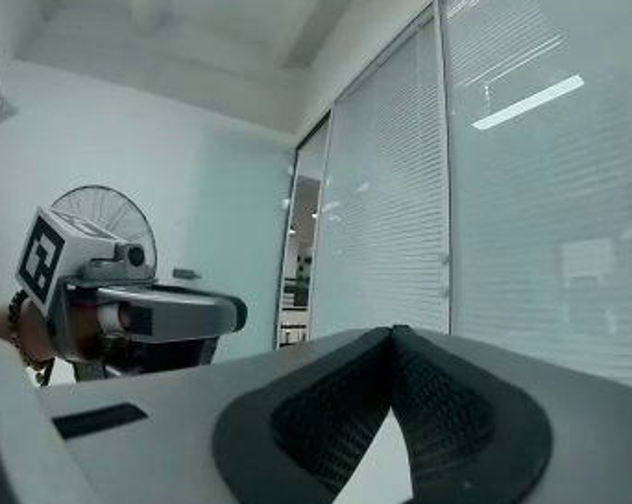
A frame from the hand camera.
Query: need distance the surface at (180, 176) to the surface at (348, 312)
Result: roughly 1.91m
Query: Can you estimate how far the surface at (324, 91) is from the surface at (466, 159)?
Result: roughly 1.77m
Query: what is distance of the surface at (180, 176) to the camera
Result: roughly 2.36m
Query: How much distance separates the camera from the surface at (196, 216)?
Result: roughly 2.39m
Query: Is the surface at (324, 91) further away from the camera than the surface at (466, 159)?
Result: yes
